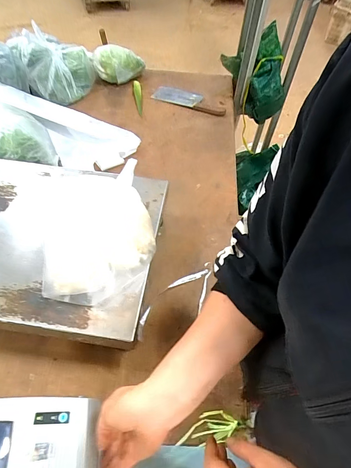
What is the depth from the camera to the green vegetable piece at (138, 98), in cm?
115.0
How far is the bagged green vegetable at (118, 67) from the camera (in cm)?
118.2
